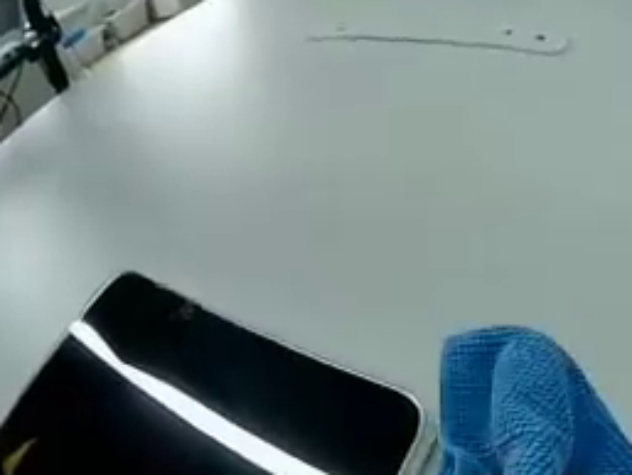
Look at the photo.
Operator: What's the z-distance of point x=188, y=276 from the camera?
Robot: 12.1 in
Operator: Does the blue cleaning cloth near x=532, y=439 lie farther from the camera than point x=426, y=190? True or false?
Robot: false
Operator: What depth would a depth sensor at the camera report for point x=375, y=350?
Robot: 8.9 in
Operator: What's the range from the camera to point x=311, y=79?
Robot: 18.7 in
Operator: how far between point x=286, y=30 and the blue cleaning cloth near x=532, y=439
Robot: 24.3 in
